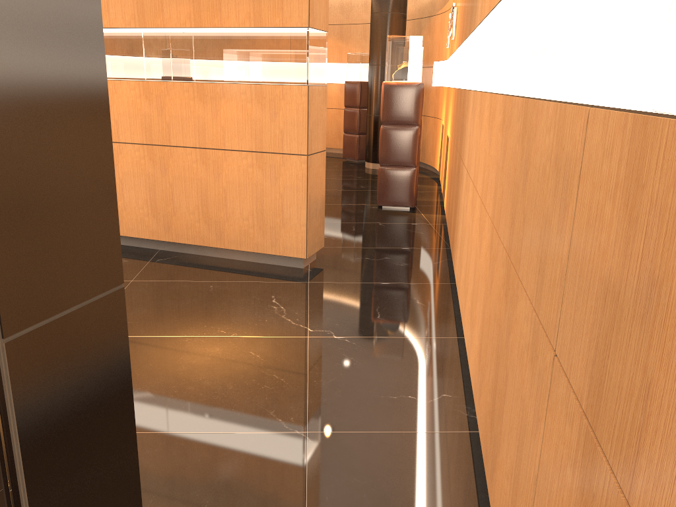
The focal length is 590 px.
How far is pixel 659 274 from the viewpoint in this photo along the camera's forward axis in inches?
29.5

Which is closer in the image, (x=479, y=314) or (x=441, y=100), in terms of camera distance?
(x=479, y=314)

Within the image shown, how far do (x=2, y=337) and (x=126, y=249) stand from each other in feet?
13.6

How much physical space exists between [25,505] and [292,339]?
218 cm

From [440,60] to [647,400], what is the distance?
9607 millimetres

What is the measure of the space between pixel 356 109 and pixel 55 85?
1006 cm

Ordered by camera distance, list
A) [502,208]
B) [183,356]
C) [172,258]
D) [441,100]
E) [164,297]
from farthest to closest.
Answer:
[441,100] > [172,258] > [164,297] > [183,356] > [502,208]

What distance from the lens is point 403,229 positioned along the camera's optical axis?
6194 millimetres

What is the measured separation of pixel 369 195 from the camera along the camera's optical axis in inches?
315

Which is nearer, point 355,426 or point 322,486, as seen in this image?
point 322,486

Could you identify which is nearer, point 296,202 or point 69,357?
point 69,357

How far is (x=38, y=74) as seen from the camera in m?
1.25

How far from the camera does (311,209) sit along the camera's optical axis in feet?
15.4

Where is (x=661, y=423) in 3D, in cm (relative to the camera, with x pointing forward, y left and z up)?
(71, -39, -21)

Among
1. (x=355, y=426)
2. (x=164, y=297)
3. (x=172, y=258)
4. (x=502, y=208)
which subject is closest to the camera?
(x=502, y=208)

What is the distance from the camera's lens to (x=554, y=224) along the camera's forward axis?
4.38ft

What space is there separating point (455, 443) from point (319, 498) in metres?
0.68

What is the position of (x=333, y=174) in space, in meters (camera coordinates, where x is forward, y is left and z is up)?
(9.72, 0.07, 1.31)

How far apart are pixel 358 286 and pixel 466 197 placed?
1.10m

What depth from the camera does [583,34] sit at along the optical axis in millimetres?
1205

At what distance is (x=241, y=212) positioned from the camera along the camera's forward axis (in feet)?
15.8

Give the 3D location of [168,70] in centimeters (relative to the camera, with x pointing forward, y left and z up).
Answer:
(469, 136, 146)

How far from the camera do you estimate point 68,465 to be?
147cm
